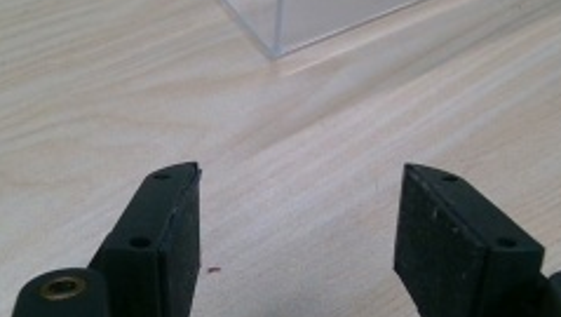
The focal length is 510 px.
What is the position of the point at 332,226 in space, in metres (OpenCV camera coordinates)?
(0.015, 0.020, 0.147)

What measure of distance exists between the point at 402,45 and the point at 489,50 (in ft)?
0.11

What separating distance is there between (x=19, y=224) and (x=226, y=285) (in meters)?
0.06

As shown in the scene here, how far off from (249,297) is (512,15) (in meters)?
0.16

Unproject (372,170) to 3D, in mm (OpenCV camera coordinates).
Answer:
(29, 4, 161)

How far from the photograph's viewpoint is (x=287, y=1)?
0.562 feet

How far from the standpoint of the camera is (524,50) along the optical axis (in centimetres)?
20.2

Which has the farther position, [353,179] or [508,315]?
[353,179]

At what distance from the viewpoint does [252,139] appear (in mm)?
164

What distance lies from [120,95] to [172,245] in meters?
0.10

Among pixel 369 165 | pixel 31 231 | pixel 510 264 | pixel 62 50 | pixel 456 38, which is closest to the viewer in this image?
pixel 510 264

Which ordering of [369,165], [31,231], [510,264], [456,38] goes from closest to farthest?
[510,264], [31,231], [369,165], [456,38]

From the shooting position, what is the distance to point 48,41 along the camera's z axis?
0.604 ft

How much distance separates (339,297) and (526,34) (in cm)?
13.9

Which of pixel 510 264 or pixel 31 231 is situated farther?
pixel 31 231

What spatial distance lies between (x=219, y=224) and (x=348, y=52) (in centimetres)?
8.6

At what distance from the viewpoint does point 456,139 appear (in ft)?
0.56

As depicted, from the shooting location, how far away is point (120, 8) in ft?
0.65

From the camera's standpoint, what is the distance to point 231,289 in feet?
0.44

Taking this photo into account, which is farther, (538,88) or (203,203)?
(538,88)

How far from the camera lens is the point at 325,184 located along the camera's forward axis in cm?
15.6

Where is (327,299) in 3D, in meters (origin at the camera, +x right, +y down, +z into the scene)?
(0.013, 0.038, 0.133)

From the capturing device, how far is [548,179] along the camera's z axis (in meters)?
0.16
